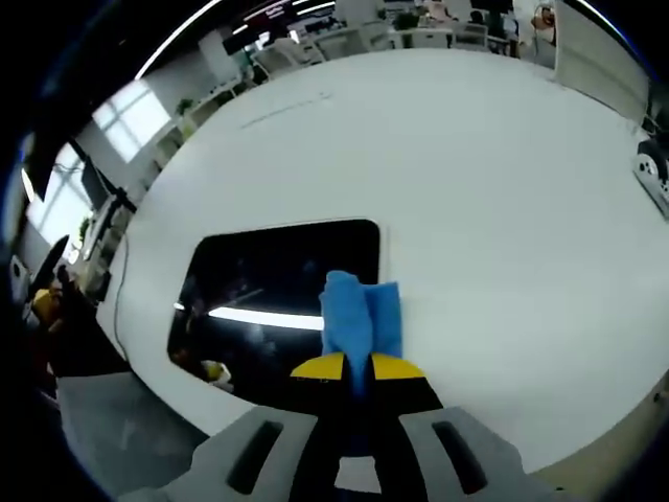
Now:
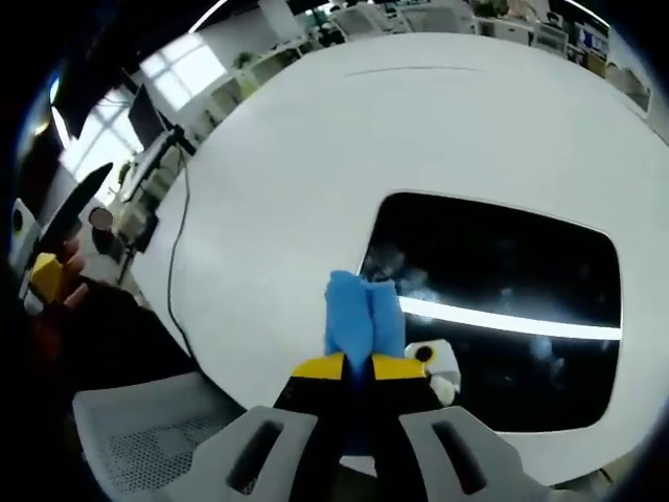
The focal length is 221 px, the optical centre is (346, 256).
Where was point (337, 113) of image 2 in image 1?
[205, 177]
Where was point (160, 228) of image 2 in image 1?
[111, 281]
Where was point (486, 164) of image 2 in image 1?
[265, 197]
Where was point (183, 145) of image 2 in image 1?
[127, 206]
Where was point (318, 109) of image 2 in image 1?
[198, 174]
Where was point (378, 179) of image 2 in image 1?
[203, 230]
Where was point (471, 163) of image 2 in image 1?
[255, 201]
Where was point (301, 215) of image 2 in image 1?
[169, 263]
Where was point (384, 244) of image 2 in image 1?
[192, 274]
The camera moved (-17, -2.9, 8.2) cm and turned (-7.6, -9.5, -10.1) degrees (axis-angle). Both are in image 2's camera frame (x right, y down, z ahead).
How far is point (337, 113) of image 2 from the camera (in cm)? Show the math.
Match in image 1: (205, 177)
Lens distortion: too large to triangulate
Estimated depth ≈ 28.5 cm
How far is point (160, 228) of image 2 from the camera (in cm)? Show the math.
Match in image 1: (111, 281)
Lens distortion: too large to triangulate
Estimated depth ≈ 36.2 cm
